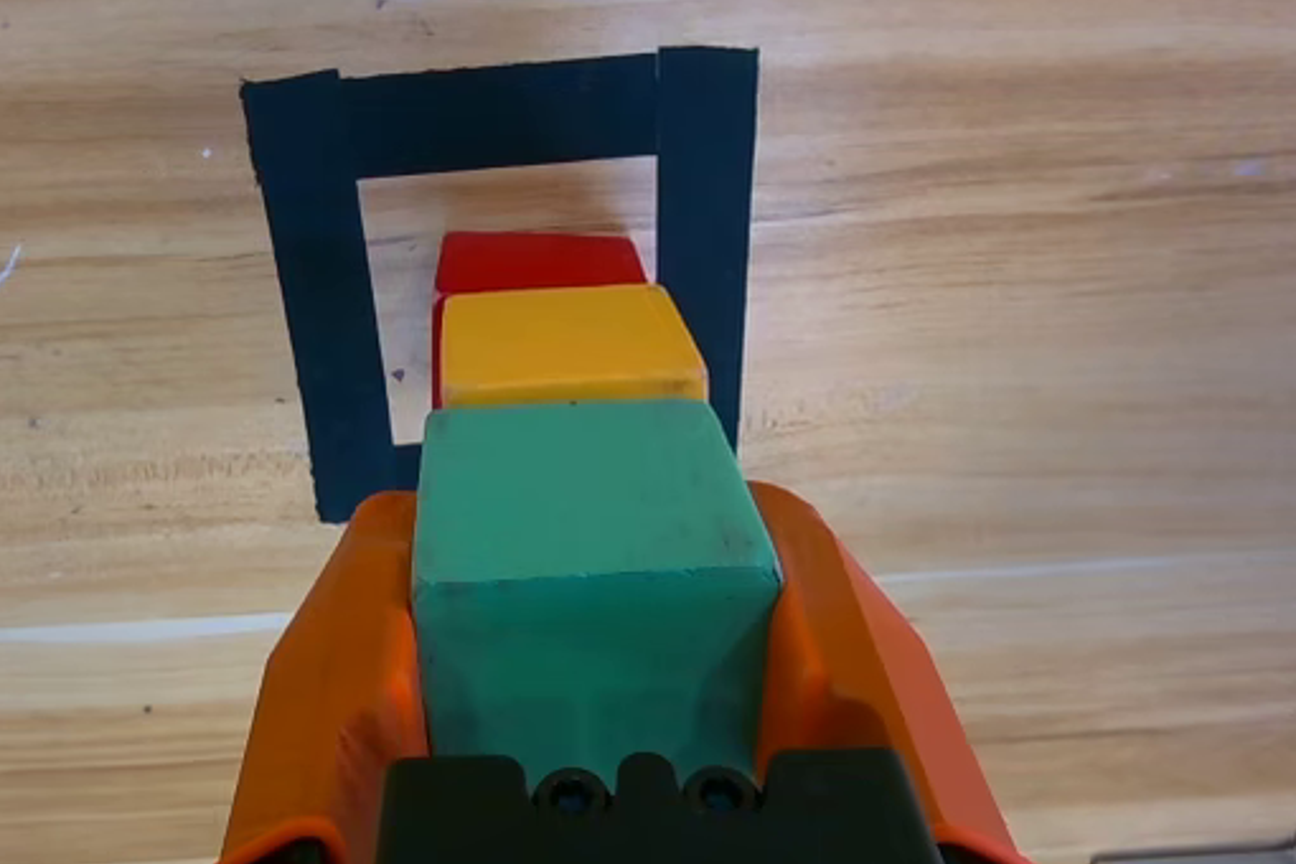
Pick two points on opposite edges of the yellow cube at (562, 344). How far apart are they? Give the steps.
Physical size ≈ 3.8 cm
Edge pixels: (441, 348), (693, 340)
Apparent size = √((693 - 441)² + (348 - 340)²) = 252 px
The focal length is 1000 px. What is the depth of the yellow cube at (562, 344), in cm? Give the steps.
Distance from the camera = focal length × physical size / apparent size = 1000 × 3.8 / 252 = 15.1 cm
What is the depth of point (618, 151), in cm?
20.5
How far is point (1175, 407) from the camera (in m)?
0.236
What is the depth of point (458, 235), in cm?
21.2
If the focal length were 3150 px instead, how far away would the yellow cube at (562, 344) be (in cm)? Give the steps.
Distance from the camera = focal length × physical size / apparent size = 3150 × 3.8 / 252 = 47.5 cm
